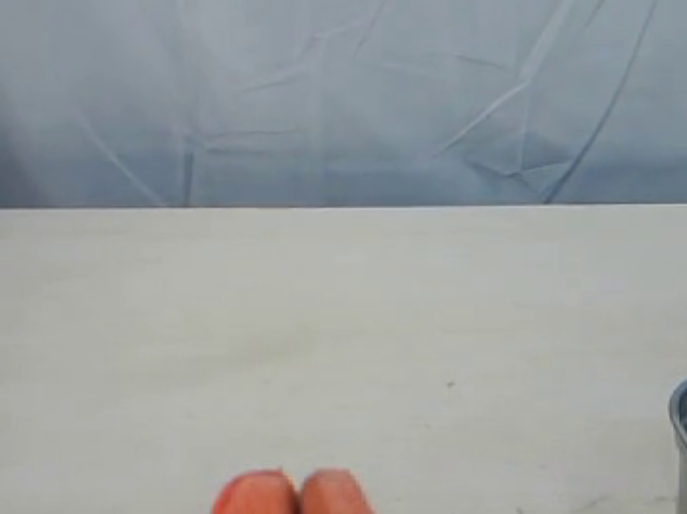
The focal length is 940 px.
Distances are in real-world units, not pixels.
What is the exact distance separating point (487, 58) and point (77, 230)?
12.92 inches

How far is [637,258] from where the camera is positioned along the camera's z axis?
629 mm

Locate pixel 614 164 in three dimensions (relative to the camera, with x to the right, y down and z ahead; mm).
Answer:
(211, -71, 760)

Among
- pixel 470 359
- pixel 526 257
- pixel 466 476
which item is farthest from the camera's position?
pixel 526 257

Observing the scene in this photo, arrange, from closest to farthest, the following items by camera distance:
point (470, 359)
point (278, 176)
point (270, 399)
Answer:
point (270, 399) → point (470, 359) → point (278, 176)

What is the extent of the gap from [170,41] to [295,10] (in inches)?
3.88

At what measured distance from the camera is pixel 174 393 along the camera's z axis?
487 millimetres

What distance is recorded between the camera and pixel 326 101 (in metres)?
0.738

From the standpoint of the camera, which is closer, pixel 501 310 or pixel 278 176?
pixel 501 310

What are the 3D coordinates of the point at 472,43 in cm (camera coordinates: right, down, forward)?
(9.5, -15.8, 71.8)

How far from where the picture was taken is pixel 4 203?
0.794 metres

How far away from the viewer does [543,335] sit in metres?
0.539

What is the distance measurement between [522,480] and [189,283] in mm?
258

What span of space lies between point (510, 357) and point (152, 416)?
0.195 meters

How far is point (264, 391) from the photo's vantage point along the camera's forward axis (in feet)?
1.604

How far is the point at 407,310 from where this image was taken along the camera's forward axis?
566 mm

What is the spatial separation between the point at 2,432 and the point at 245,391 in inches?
4.82

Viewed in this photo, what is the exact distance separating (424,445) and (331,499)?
0.352 m

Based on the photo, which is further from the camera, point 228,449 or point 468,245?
point 468,245

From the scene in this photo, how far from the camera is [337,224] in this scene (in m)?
0.680

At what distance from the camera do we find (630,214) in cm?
69.3

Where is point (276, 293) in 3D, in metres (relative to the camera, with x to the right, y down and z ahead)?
(-0.042, 0.023, 0.585)

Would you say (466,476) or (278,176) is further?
(278,176)
